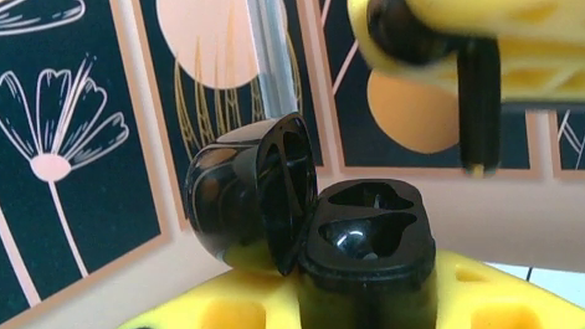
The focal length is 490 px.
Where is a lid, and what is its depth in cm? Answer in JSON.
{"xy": [249, 193], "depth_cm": 6.8}
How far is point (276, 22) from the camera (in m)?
0.834
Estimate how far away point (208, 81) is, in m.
0.740
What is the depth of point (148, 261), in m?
0.632
